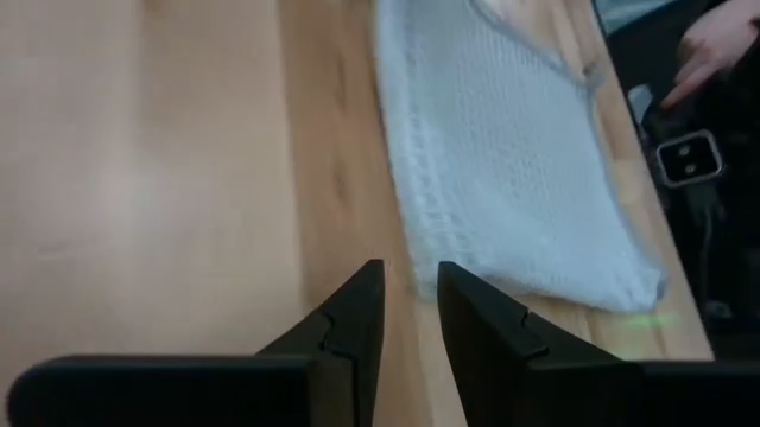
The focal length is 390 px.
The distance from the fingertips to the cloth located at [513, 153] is 120 mm.
